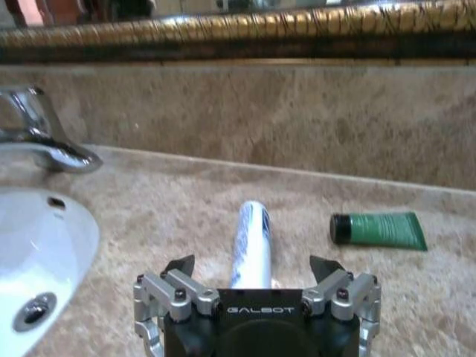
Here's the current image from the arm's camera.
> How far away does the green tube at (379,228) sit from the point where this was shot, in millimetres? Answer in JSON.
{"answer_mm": 265}
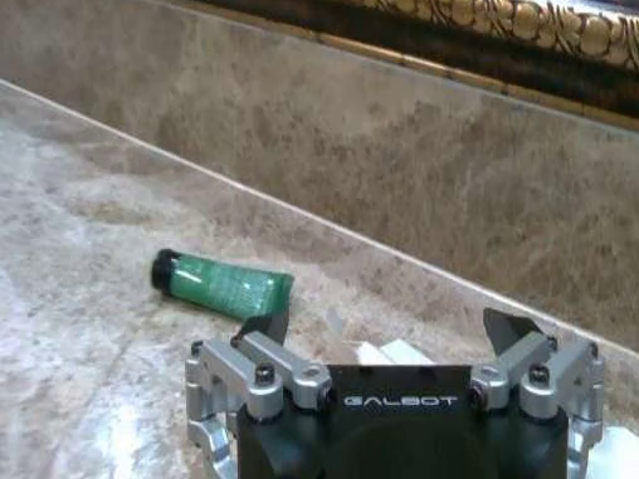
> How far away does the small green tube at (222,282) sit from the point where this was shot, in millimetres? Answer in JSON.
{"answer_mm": 295}
